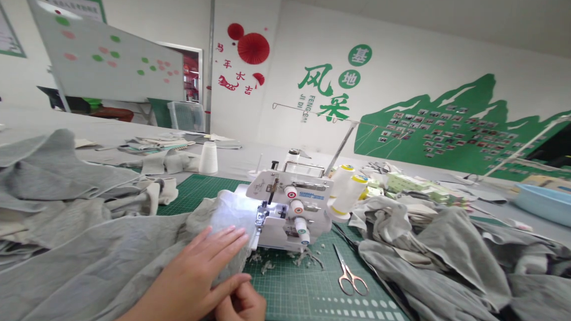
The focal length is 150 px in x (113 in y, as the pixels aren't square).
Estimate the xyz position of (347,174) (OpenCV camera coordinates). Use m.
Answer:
(0.143, 0.043, 0.362)

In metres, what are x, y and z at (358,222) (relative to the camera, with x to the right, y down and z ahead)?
(0.230, 0.260, 0.487)

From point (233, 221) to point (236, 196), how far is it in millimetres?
84

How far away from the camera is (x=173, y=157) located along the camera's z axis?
64.3 centimetres

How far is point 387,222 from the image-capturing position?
0.44 metres

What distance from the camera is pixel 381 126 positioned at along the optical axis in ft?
10.88

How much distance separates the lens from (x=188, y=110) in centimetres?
247.2

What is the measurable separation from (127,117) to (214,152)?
4.58m

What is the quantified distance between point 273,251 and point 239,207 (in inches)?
6.25

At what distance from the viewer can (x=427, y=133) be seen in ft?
11.71

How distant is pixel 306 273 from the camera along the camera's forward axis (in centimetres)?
31.8

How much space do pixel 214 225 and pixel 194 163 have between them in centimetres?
57.3

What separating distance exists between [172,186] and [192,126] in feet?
9.12

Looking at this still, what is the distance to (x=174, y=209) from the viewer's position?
426mm

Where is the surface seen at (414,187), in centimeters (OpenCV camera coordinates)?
(58.8, 16.1, 71.8)

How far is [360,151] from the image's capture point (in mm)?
3415

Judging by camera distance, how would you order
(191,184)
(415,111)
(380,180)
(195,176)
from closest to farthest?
(191,184) < (195,176) < (380,180) < (415,111)

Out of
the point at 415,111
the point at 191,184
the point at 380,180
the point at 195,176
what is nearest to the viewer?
the point at 191,184

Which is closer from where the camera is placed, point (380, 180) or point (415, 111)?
point (380, 180)

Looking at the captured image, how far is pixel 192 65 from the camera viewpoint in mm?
2791

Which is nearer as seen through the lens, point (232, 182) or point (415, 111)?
point (232, 182)

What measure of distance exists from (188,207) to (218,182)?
0.580ft
